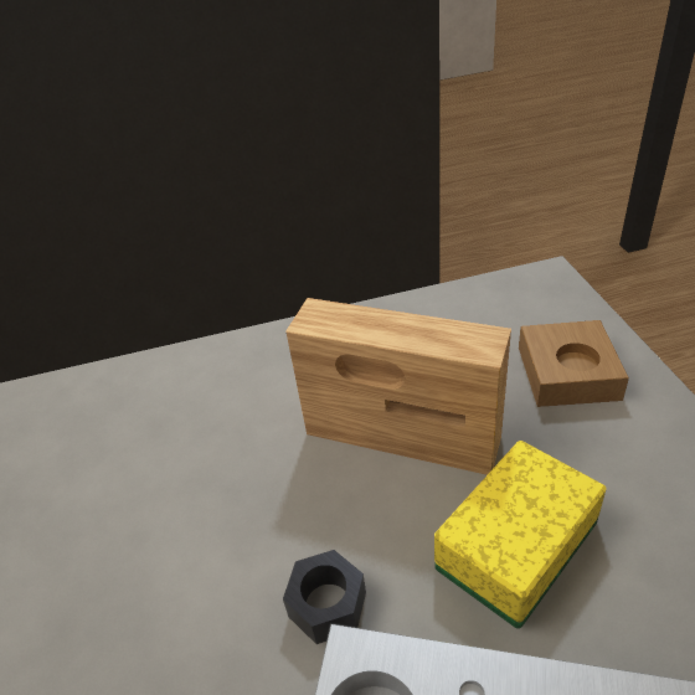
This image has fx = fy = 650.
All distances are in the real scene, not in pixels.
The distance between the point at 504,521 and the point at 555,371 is 13.8 cm.
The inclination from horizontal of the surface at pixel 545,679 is 0 deg.
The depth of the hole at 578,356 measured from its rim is 0.9 cm.
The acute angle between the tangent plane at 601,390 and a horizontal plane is 90 deg.
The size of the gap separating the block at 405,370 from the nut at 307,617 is 8.9 cm.
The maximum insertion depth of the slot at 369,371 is 1.0 cm.
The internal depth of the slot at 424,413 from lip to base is 0.9 cm.
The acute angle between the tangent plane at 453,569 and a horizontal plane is 89 deg.
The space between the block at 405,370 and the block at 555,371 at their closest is 3.8 cm.
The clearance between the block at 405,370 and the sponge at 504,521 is 1.1 cm.
